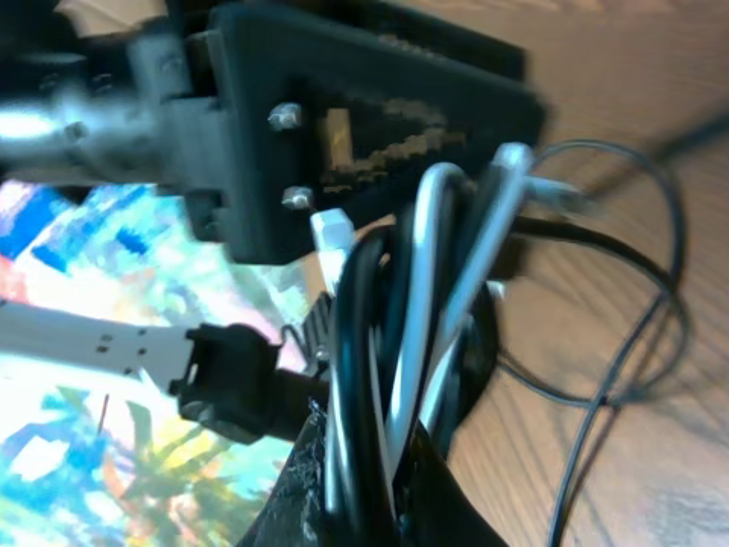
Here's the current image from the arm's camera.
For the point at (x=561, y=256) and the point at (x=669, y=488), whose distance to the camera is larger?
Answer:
The point at (x=561, y=256).
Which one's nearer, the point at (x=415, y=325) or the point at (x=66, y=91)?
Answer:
The point at (x=415, y=325).
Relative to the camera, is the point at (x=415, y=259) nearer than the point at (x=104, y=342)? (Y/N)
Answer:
Y.
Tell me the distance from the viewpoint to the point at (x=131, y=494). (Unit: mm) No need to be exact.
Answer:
1247 mm.
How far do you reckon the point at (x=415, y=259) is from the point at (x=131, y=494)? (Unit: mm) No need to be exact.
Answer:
1432 mm.
